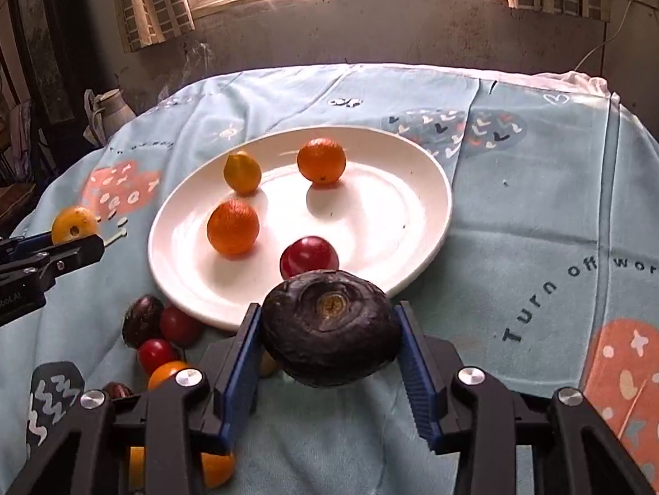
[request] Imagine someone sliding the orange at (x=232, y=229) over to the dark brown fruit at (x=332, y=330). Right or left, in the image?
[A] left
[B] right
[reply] [B] right
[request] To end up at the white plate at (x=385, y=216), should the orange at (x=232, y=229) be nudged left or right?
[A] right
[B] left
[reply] [A] right
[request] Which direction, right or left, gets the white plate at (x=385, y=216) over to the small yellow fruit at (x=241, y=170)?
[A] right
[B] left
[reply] [B] left
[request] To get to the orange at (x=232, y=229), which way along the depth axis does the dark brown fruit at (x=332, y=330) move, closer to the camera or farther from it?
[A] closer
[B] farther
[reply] [B] farther
